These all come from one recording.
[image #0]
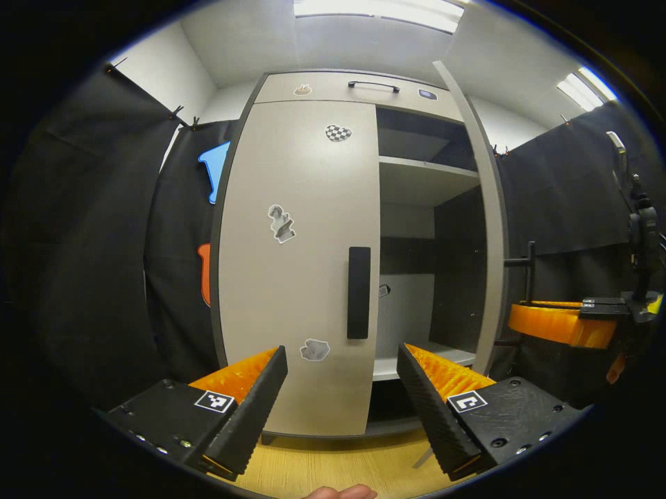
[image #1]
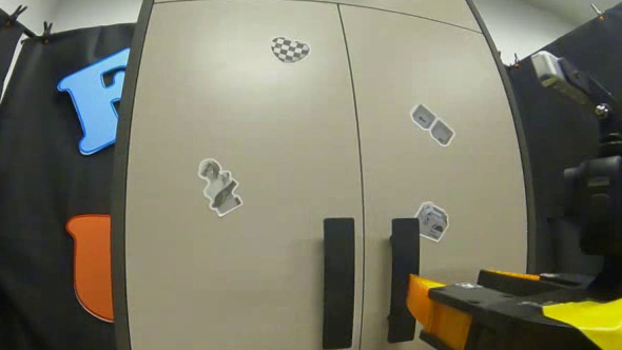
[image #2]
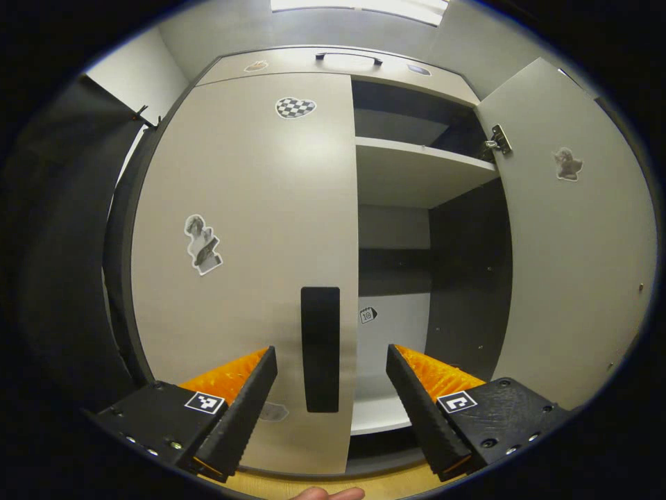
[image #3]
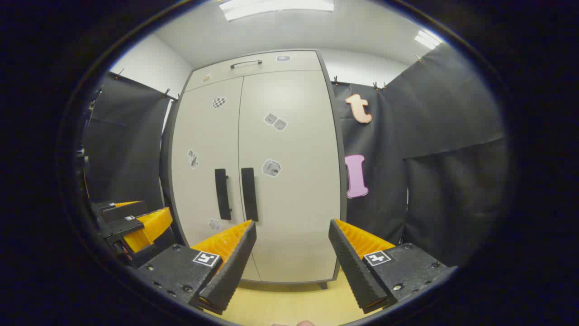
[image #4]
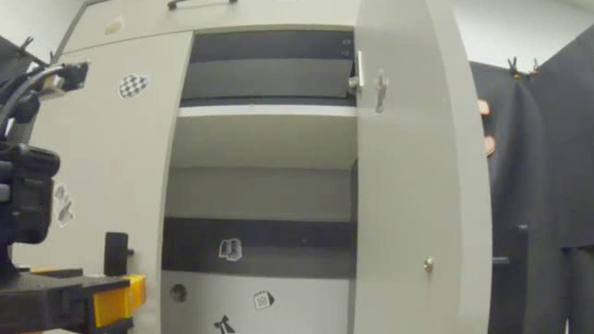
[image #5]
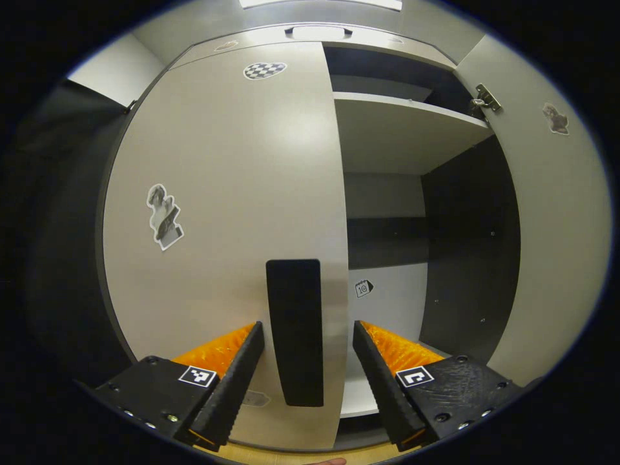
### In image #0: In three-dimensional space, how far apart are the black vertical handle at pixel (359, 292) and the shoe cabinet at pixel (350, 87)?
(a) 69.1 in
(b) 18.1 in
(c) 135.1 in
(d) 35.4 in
(b)

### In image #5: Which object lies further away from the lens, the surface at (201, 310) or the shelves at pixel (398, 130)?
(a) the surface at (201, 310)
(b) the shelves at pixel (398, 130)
(b)

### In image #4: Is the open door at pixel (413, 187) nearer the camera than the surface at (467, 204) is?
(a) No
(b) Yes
(a)

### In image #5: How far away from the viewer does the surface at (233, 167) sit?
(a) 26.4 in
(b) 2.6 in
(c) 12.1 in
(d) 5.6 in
(d)

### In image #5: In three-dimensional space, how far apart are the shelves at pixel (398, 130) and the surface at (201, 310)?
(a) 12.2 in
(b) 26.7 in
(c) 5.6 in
(a)

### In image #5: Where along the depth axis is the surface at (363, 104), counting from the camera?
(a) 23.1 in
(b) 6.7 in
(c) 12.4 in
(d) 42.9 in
(b)

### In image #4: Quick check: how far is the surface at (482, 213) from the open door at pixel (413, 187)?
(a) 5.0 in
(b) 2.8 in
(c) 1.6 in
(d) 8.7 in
(b)

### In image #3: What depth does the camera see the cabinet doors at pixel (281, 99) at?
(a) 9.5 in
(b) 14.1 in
(b)

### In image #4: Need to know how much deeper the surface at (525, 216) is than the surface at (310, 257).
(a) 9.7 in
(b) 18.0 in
(a)

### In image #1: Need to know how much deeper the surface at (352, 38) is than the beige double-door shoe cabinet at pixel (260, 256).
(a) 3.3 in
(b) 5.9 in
(a)

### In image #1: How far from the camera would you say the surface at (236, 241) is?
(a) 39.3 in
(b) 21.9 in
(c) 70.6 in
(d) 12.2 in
(d)

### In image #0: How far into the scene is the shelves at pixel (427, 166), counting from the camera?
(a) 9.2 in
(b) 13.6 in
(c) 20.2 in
(b)

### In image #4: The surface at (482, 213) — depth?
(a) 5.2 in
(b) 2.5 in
(a)

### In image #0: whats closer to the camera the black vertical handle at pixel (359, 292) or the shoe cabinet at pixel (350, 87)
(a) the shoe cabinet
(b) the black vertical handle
(b)

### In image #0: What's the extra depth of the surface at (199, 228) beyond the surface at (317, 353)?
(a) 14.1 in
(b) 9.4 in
(a)

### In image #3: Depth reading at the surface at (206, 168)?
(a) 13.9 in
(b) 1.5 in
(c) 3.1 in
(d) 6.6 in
(a)

